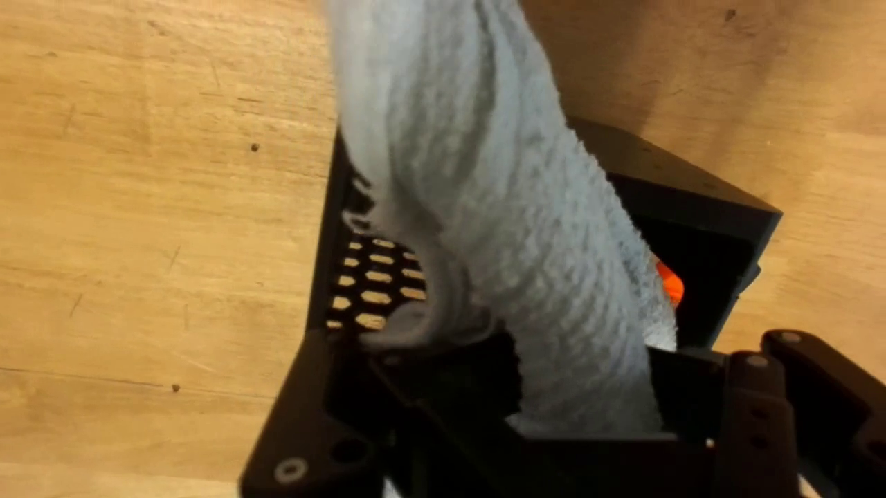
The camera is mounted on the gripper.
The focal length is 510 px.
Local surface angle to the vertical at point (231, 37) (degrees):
90 degrees
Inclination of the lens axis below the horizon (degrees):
66 degrees
